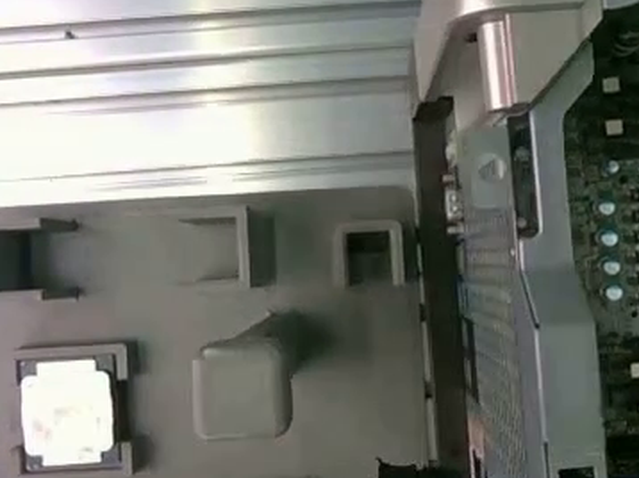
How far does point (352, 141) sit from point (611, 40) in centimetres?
13.4

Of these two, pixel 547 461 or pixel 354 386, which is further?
pixel 354 386

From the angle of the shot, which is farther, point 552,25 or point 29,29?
point 29,29

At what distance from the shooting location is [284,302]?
14.11 inches

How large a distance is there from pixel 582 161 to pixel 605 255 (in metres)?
0.05

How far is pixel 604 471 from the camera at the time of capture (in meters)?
0.19

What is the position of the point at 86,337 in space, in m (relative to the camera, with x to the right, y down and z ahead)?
(-0.116, 0.049, 0.363)

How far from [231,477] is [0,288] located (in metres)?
0.14

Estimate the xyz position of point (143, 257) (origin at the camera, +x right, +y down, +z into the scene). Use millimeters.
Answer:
(-87, 9, 363)

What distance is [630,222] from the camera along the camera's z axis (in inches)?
13.28

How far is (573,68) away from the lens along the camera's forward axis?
0.678 feet

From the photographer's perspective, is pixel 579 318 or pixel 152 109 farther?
pixel 152 109

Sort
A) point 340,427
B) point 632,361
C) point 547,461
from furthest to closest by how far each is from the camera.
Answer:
point 340,427
point 632,361
point 547,461

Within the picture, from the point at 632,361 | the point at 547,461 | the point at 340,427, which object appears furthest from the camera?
the point at 340,427

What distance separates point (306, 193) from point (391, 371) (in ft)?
0.33

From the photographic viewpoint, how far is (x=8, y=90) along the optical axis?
0.38 meters

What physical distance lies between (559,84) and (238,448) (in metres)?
0.24

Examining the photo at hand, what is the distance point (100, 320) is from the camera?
0.36 meters

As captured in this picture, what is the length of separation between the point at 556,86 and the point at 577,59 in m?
0.01

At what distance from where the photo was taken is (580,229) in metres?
0.34

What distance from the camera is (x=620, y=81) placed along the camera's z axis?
0.34m

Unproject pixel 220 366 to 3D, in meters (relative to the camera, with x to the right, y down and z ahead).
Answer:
(-0.030, 0.039, 0.220)

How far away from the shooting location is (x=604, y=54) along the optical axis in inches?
12.84
